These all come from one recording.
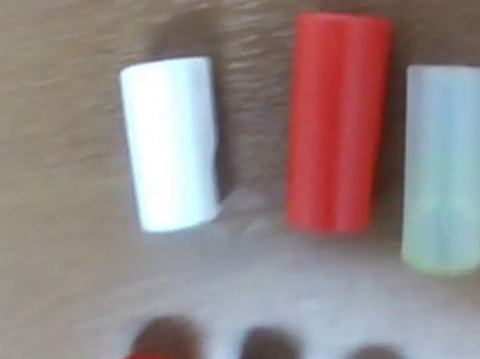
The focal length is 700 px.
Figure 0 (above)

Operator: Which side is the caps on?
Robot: Right
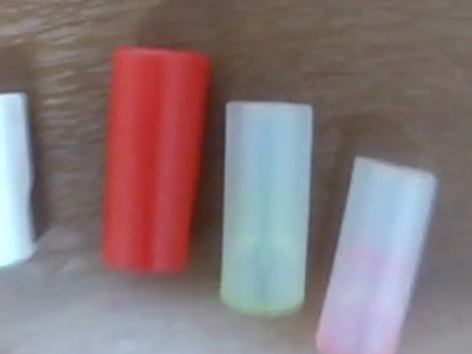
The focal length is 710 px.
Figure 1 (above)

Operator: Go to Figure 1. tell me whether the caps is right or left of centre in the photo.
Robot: Left
